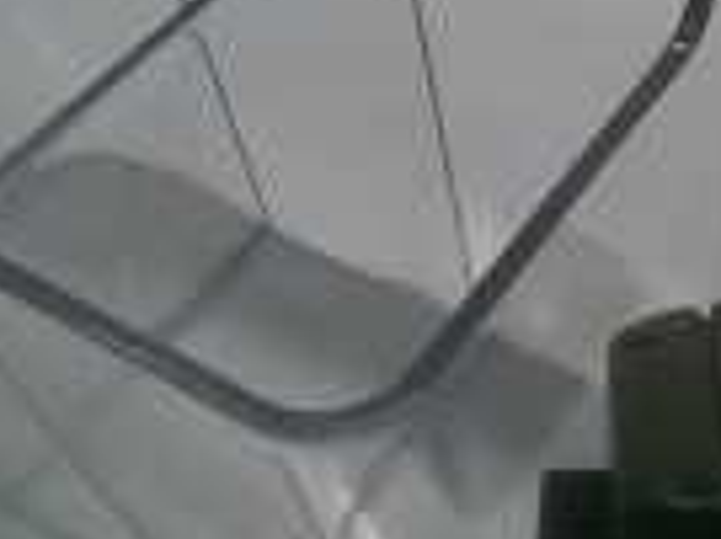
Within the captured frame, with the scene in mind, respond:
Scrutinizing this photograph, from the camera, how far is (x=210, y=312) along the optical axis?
0.197m

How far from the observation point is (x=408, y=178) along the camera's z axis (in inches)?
7.93

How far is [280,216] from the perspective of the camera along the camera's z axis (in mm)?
209

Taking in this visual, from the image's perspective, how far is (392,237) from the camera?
0.201 metres

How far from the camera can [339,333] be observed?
7.48 inches

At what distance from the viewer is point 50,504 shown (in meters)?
0.166
